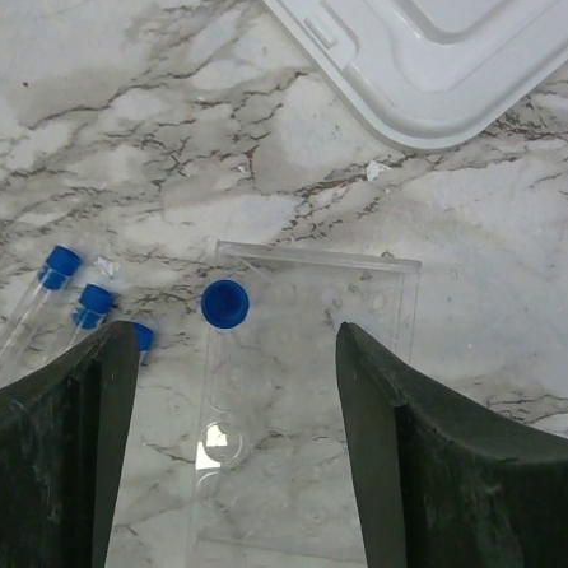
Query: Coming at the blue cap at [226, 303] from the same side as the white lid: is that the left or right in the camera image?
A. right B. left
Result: A. right
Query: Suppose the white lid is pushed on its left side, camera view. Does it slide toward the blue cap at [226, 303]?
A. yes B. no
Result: B. no
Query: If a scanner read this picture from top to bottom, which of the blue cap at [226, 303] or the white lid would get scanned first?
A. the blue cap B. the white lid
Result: B. the white lid
